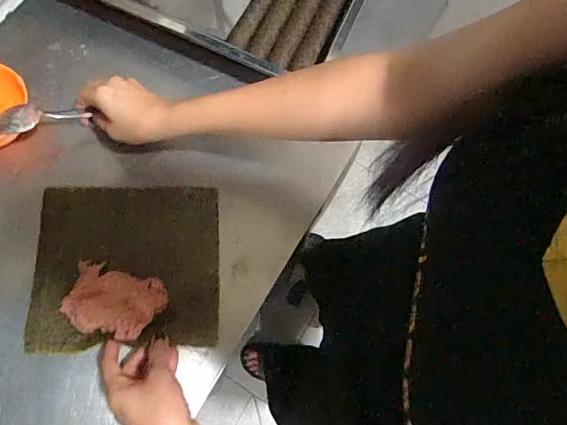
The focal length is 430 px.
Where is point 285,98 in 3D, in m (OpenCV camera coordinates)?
(-0.001, -0.104, 0.401)

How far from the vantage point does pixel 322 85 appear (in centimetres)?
39.0

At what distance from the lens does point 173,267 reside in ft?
1.538

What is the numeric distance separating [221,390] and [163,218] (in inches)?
32.81

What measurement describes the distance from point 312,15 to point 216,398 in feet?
3.232

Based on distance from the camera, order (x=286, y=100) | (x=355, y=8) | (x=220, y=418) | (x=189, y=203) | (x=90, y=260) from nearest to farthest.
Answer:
(x=286, y=100) < (x=90, y=260) < (x=189, y=203) < (x=355, y=8) < (x=220, y=418)

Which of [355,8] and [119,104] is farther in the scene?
[355,8]

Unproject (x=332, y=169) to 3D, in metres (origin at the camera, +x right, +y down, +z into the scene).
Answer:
(0.054, -0.050, 0.528)

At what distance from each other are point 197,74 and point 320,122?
0.229m

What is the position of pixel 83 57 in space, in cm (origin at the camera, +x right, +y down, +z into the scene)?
(-26.2, -20.1, 53.6)

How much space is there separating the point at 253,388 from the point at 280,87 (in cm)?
99.3

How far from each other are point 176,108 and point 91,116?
12.2 centimetres

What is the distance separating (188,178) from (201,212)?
0.151ft

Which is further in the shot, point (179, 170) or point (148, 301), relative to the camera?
point (179, 170)

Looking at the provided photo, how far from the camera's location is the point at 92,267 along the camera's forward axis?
1.468 ft

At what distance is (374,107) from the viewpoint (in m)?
0.384

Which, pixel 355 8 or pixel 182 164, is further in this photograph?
pixel 355 8

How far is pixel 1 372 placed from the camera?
1.328 ft

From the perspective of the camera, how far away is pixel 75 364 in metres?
0.421

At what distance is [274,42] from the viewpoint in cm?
55.8

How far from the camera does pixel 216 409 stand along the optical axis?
1.153 m

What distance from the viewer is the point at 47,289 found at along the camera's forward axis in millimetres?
432

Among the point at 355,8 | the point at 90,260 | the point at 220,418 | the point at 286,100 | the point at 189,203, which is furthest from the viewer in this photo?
the point at 220,418
